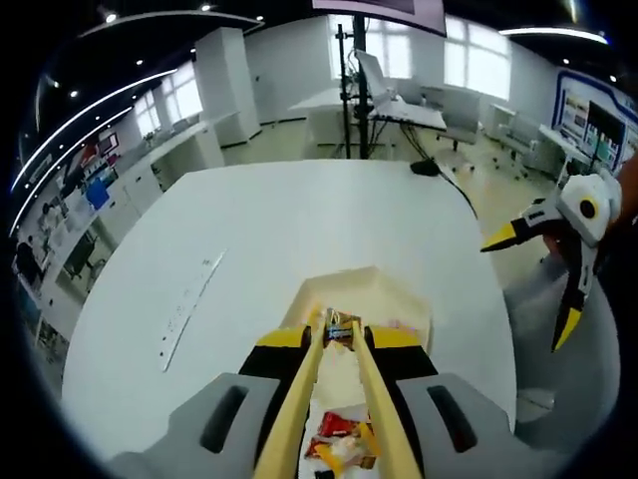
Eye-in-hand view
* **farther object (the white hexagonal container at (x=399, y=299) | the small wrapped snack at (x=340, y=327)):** the white hexagonal container
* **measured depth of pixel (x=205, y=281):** 37.0 centimetres
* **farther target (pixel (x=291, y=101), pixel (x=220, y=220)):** pixel (x=291, y=101)
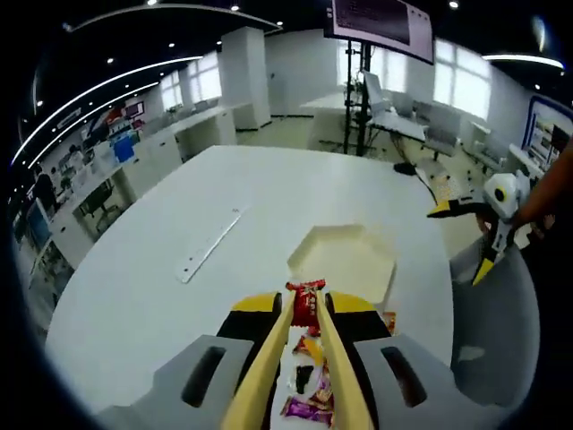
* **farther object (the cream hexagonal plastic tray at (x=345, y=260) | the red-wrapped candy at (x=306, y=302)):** the cream hexagonal plastic tray
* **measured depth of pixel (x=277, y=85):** 403.0 centimetres
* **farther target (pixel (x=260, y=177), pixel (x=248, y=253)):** pixel (x=260, y=177)
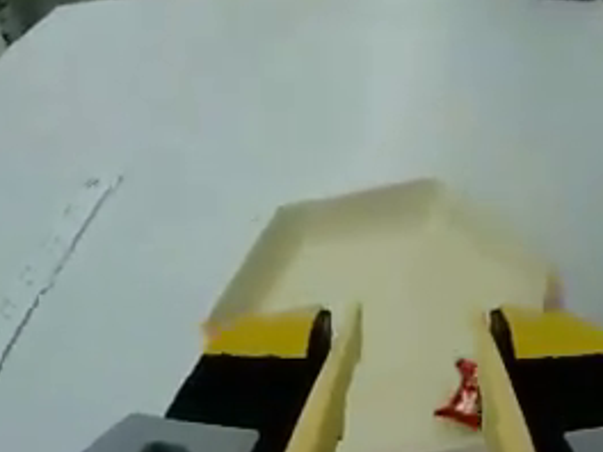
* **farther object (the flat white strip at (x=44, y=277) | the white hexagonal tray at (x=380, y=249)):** the flat white strip
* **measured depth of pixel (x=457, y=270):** 32.3 centimetres
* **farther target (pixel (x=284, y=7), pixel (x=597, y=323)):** pixel (x=284, y=7)
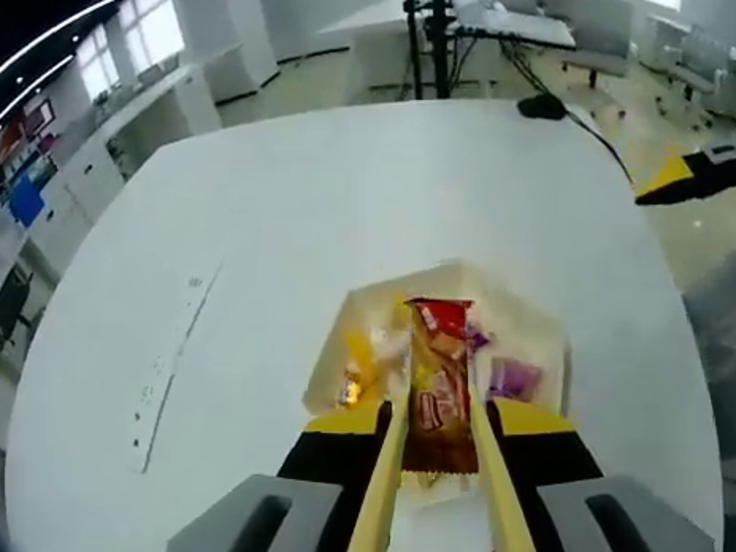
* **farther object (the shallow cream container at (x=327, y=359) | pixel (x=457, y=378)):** the shallow cream container at (x=327, y=359)
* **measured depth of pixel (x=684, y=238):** 109.2 centimetres
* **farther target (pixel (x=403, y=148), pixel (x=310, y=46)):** pixel (x=310, y=46)
